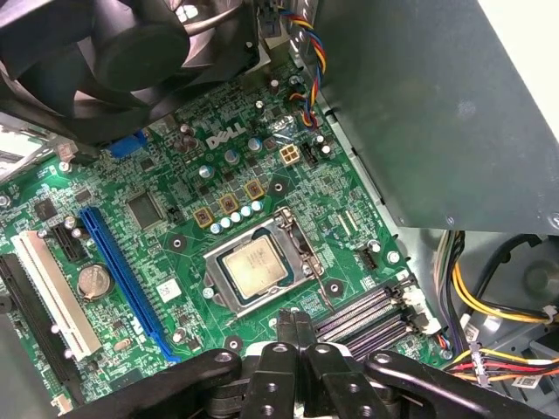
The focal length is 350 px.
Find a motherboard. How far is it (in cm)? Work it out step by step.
Location: (150, 257)
Edge pixels: (29, 354), (374, 206)
Apparent size = √((374 − 29)² + (354 − 206)²) = 375 px
Real size ≈ 24.6 cm
Distance = focal length × real size / apparent size = 350 × 24.6 / 375 = 23.0 cm
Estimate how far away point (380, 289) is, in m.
0.22
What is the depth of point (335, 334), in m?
0.22
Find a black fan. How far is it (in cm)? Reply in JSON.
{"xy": [96, 69], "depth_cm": 12.0}
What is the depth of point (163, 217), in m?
0.23
